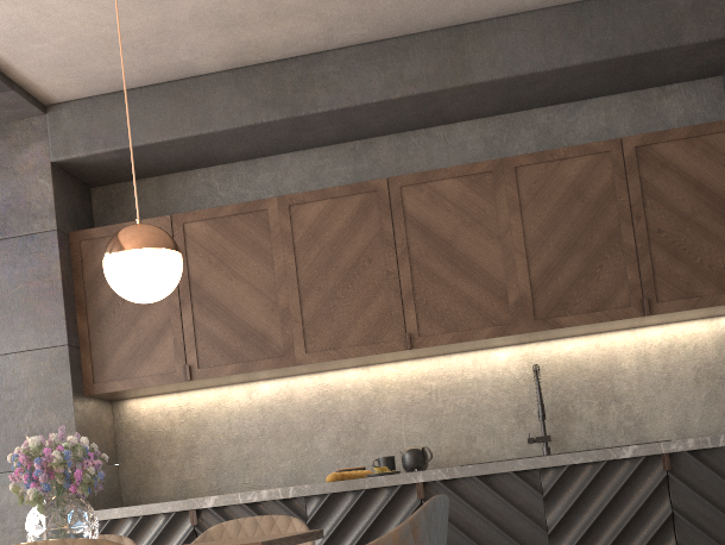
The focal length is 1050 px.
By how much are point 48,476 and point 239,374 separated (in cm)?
227

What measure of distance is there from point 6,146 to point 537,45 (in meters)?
2.73

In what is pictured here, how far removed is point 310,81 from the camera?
210 inches

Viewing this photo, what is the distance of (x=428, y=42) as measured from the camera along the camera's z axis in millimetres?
5270

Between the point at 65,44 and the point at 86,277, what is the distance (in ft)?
3.90

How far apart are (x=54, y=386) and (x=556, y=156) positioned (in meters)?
2.73

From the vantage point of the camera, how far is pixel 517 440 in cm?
530

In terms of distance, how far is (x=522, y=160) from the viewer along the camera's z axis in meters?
5.22

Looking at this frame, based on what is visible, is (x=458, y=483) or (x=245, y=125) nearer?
(x=458, y=483)

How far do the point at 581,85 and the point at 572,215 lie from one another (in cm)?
70

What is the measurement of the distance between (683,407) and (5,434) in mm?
3416

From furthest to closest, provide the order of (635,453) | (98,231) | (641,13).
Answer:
(98,231) → (641,13) → (635,453)

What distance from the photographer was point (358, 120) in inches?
216

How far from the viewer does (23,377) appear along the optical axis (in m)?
5.29

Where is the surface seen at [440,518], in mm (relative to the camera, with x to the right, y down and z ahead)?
(212, 663, 2794)

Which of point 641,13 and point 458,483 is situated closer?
point 458,483

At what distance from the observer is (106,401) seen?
5.63 metres

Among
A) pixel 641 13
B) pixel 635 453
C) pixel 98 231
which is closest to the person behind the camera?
pixel 635 453

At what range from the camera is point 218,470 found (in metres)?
5.53

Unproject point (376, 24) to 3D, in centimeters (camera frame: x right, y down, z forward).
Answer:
(6, -115, 515)

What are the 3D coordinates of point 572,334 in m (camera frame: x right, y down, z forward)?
(1.05, 0.31, 5.29)

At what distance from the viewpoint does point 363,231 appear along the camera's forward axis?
208 inches

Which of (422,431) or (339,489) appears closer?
(339,489)
